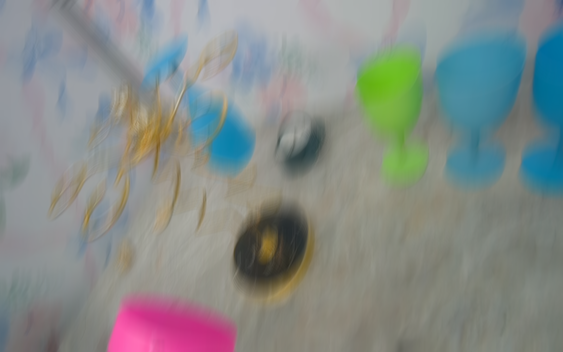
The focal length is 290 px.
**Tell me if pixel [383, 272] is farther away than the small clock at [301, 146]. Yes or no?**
no

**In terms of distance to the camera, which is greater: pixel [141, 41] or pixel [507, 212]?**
pixel [141, 41]

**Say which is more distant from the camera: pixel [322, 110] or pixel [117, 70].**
pixel [117, 70]

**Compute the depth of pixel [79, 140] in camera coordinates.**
758 mm

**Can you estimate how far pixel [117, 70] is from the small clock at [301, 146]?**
614 mm

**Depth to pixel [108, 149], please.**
821 mm

